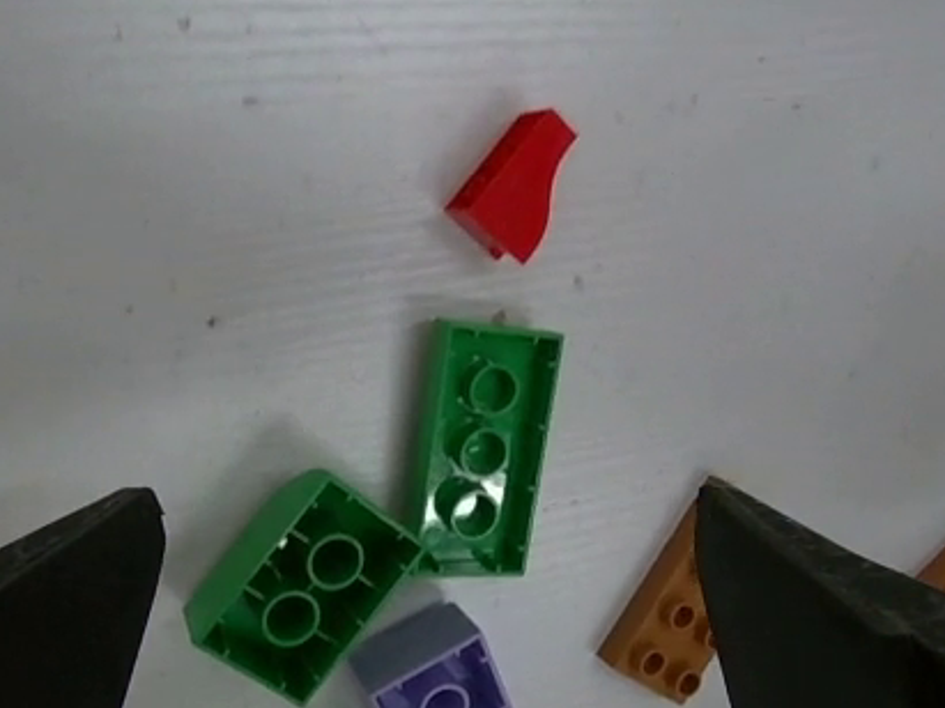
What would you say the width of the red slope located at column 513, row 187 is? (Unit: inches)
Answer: Approx. 0.8 inches.
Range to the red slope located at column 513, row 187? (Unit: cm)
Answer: Approx. 20.6 centimetres.
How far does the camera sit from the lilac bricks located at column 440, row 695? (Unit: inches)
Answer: Approx. 9.0 inches.
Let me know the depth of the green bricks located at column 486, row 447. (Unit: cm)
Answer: Approx. 22.7 centimetres.
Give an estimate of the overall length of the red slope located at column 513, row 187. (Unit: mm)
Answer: Approx. 34 millimetres.
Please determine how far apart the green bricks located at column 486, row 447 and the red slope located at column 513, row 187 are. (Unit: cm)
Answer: Approx. 6.4 centimetres.
